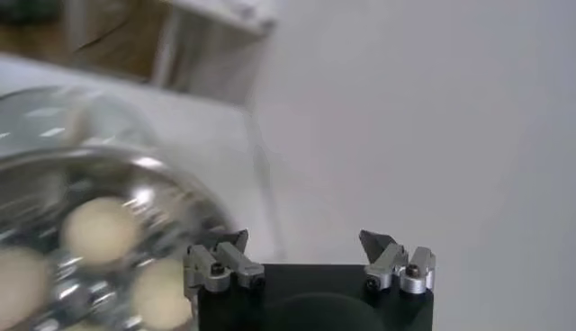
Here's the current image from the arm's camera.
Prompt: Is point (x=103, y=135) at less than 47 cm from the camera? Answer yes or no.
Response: No.

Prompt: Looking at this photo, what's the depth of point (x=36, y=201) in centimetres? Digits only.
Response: 33.8

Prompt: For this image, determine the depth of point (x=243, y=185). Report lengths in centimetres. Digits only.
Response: 69.2

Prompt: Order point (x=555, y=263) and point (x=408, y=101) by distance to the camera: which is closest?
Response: point (x=555, y=263)

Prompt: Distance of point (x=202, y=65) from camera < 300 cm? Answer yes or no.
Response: Yes.

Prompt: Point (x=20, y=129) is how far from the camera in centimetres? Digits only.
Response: 52.6

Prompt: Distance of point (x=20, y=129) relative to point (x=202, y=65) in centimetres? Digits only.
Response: 87.1

